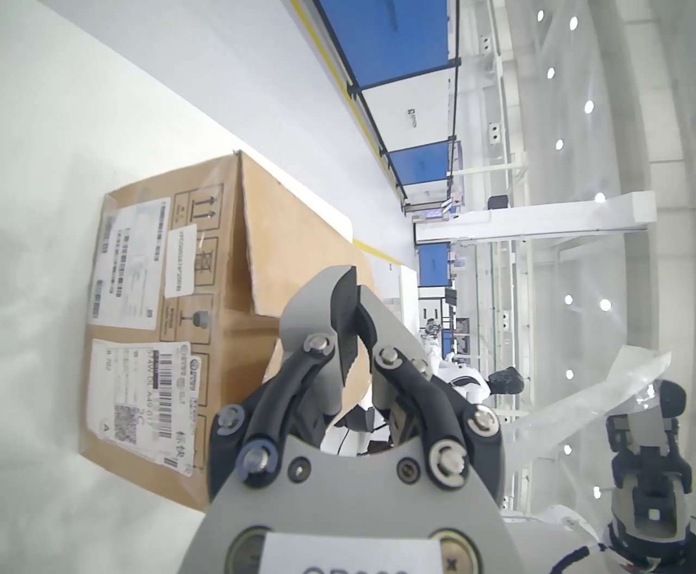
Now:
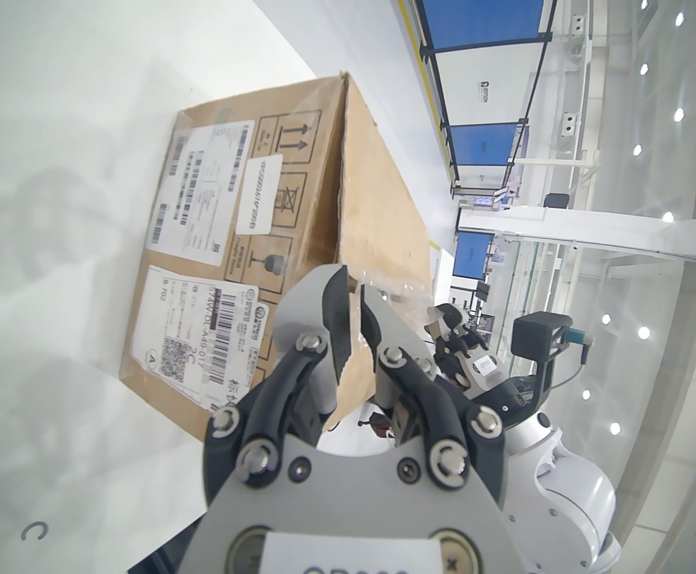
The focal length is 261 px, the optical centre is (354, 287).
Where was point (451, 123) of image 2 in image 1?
[389, 149]
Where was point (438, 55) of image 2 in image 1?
[364, 92]
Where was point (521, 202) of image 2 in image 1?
[468, 209]
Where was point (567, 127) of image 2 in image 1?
[494, 136]
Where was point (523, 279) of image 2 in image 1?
[486, 277]
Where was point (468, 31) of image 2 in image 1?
[388, 67]
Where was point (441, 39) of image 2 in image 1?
[364, 77]
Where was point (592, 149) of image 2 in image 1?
[519, 151]
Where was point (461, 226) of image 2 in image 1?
[418, 239]
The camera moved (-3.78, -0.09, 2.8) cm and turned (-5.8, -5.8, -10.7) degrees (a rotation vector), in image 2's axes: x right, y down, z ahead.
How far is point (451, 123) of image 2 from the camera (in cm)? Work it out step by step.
In image 1: (389, 149)
Lens distortion: small
Without the rotation = (389, 149) rotated by (5.8, 5.8, 10.7) degrees = (449, 122)
Disparity in x = 449 - 451 = -2 px, too small to triangulate
Estimated depth ≈ 361.9 cm
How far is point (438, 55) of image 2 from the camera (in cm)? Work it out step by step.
In image 1: (364, 92)
Lens distortion: too large to triangulate
Estimated depth ≈ 248.8 cm
